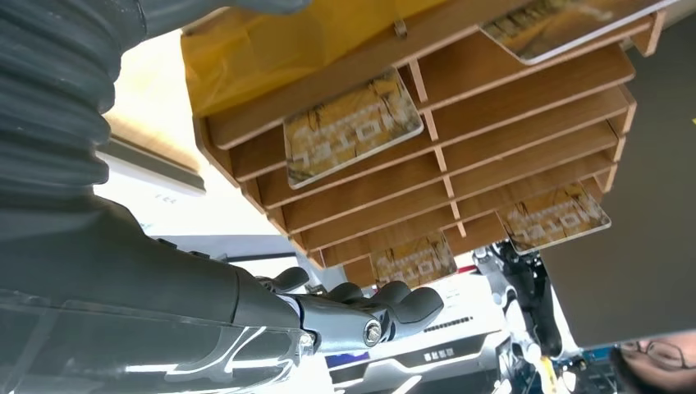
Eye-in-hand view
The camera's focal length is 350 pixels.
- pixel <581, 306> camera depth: 0.275 m
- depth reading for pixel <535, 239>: 0.210 m
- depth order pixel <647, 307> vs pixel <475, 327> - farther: Pixel <475, 327>
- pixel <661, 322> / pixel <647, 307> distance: 0.012 m
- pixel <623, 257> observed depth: 0.263 m
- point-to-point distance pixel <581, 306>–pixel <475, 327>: 8.303 m
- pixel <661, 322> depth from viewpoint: 0.242 m
